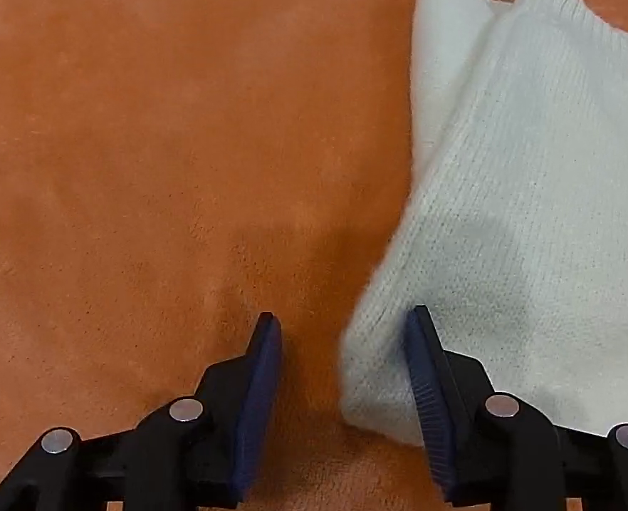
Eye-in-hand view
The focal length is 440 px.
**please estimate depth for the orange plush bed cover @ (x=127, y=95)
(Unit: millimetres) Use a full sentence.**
In this image, the depth of the orange plush bed cover @ (x=127, y=95) is roughly 156 millimetres.

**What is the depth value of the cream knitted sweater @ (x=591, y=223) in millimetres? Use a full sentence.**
The depth at the cream knitted sweater @ (x=591, y=223) is 133 millimetres.

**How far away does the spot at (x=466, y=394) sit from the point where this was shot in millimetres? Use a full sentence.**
From the viewpoint of this photo, the spot at (x=466, y=394) is 81 millimetres away.

